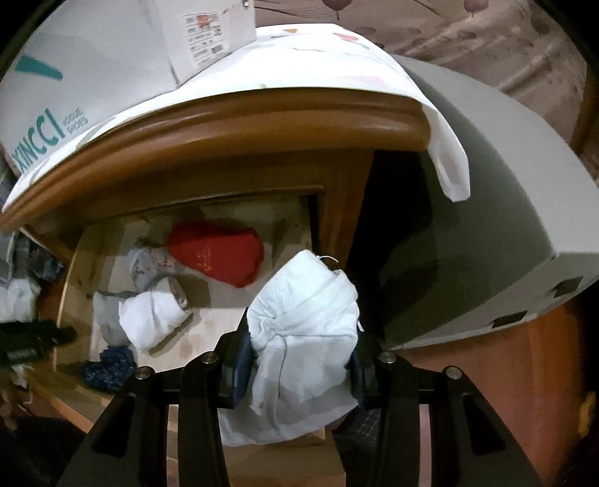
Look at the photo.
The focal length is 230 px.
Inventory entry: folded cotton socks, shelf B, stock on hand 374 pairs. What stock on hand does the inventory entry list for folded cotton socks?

374 pairs

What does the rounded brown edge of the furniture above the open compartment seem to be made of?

It seems to be made of polished wood.

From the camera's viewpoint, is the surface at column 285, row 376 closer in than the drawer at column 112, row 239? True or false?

true

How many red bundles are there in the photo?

There is one red bundle.

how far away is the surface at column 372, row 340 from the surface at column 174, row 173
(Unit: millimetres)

153

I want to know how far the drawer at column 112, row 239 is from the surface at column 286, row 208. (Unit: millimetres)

317

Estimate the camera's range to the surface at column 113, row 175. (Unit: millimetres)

88

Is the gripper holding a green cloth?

No, the cloth in the gripper is white.

